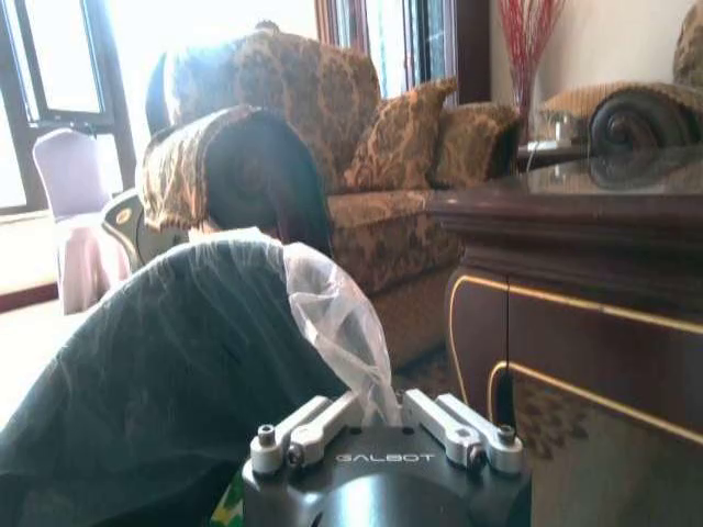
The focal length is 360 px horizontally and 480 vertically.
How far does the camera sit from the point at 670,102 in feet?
4.252

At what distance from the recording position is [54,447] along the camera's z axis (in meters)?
0.182

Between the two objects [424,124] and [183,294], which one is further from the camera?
[424,124]

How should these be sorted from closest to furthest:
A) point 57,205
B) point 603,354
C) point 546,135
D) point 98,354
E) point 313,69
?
1. point 98,354
2. point 603,354
3. point 313,69
4. point 546,135
5. point 57,205

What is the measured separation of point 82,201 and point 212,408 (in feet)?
10.079

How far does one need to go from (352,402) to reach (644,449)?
1.003 meters

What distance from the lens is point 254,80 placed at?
137.2 cm

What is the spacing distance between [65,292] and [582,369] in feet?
9.062

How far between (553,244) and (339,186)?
3.905 ft

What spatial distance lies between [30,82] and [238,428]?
3.431 metres

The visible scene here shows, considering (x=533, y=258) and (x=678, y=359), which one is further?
(x=533, y=258)

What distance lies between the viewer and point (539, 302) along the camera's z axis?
1.604 ft

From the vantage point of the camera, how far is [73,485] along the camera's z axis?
18.4 cm

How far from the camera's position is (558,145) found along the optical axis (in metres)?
1.646

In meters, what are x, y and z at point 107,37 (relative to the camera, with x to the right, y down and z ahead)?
(-1.924, -1.366, 2.757)

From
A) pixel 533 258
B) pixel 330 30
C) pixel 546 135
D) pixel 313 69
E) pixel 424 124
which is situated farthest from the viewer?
pixel 330 30

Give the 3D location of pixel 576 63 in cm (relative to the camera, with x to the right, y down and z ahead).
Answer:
(131.8, -93.0, 210.2)

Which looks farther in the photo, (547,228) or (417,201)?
(417,201)

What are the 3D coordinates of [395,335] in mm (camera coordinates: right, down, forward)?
(135, 155, 1161)

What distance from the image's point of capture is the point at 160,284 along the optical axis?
214 mm

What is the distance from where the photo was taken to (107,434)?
0.195m

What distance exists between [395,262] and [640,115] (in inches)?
43.35

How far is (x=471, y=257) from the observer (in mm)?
571
